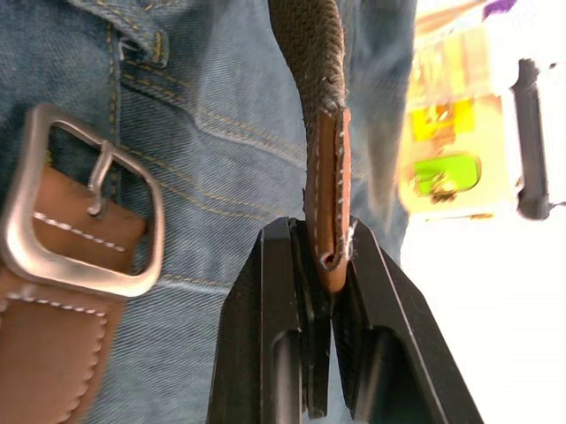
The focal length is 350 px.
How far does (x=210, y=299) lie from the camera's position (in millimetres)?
142

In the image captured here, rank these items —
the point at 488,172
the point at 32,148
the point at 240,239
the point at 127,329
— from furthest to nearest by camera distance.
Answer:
the point at 488,172, the point at 240,239, the point at 127,329, the point at 32,148

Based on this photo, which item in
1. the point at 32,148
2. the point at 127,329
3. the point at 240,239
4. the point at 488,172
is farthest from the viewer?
the point at 488,172

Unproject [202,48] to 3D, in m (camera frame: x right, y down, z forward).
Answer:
(-0.034, -0.068, 0.146)

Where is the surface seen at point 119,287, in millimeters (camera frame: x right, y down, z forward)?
(-46, 22, 98)

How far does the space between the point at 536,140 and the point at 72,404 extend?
49.3 centimetres

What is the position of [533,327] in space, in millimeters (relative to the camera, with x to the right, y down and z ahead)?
(346, 163, 465)

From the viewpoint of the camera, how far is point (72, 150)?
99 mm

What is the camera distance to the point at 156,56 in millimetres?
121

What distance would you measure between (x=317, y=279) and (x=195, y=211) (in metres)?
0.08

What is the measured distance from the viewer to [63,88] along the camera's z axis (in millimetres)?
98

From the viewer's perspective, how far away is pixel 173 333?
0.423ft

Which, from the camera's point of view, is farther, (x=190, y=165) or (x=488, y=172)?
(x=488, y=172)

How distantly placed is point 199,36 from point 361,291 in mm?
131

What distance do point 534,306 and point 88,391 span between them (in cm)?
55.8

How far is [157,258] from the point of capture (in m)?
0.11

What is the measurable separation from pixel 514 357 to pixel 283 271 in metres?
0.55

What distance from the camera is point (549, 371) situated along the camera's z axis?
44.9cm

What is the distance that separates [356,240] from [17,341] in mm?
81

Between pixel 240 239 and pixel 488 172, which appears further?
pixel 488 172

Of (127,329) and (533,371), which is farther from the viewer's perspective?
(533,371)

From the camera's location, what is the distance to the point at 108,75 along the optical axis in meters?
0.11

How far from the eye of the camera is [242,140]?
0.17m
